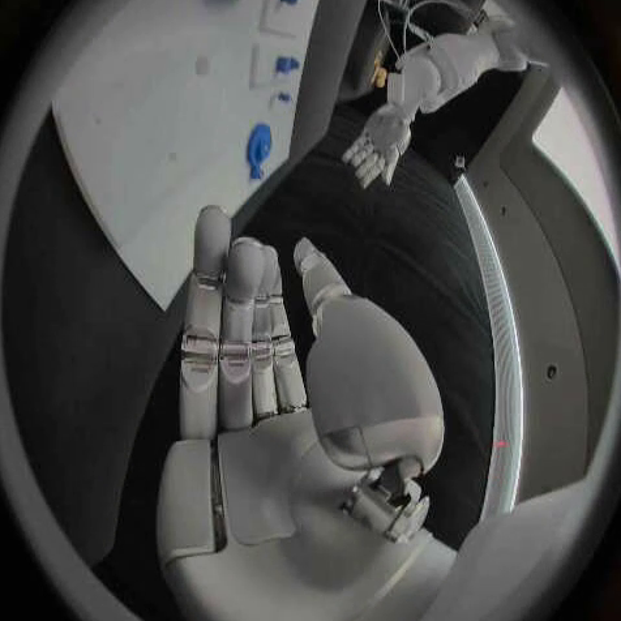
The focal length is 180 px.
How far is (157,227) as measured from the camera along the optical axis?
0.136 metres

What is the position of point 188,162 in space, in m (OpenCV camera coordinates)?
(-0.130, -0.127, 0.135)

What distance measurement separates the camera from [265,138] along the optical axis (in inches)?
8.88

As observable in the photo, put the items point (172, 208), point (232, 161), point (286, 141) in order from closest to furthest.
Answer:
point (172, 208) < point (232, 161) < point (286, 141)

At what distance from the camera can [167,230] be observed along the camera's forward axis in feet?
0.499

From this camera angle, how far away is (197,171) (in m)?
0.155

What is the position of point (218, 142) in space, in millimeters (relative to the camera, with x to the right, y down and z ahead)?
(-113, -166, 162)

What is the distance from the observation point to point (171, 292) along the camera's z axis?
19.9 centimetres

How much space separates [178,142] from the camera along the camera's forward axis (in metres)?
0.109

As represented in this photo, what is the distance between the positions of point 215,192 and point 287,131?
0.229m

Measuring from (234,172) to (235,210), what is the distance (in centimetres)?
6.4

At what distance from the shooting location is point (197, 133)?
125 mm

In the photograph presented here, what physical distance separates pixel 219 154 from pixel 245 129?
58 mm

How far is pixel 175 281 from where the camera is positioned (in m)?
0.200

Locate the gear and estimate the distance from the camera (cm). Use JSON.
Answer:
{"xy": [258, 146], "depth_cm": 22.8}

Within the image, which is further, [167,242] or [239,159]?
[239,159]

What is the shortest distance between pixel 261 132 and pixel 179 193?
153 mm
